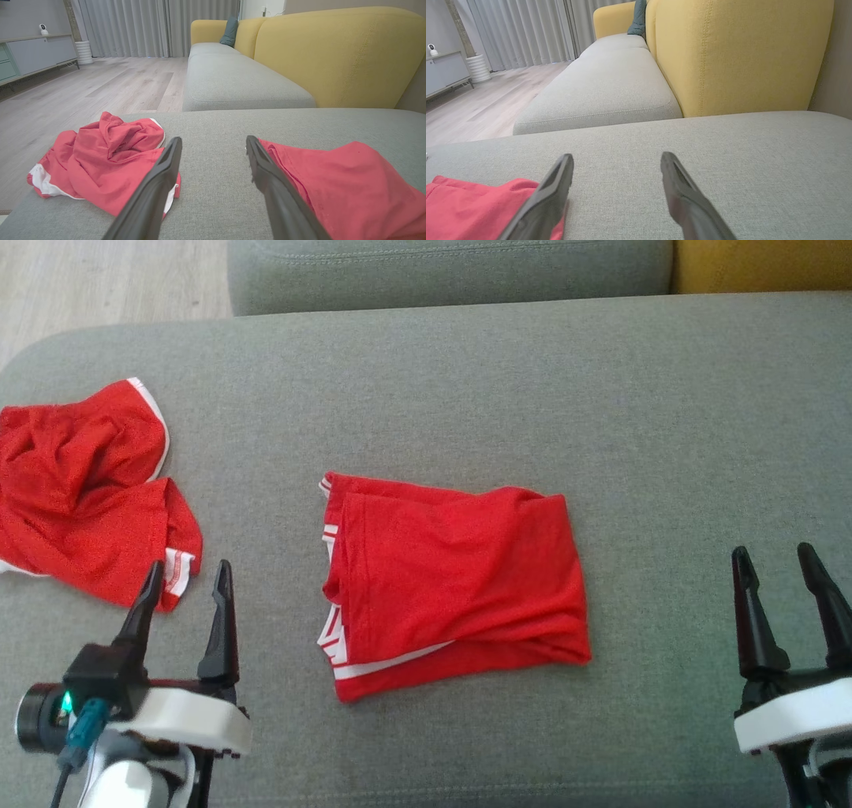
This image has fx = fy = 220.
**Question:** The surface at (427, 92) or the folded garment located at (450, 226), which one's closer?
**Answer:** The folded garment located at (450, 226)

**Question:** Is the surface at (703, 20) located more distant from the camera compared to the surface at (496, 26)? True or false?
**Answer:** False

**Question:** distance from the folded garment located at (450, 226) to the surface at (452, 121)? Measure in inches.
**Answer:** Roughly 82.4 inches

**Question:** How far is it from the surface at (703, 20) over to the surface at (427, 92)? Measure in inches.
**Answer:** Roughly 111.6 inches

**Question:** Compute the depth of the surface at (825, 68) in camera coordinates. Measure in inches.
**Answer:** Roughly 22.5 inches

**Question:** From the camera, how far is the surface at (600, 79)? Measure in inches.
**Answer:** Roughly 35.4 inches

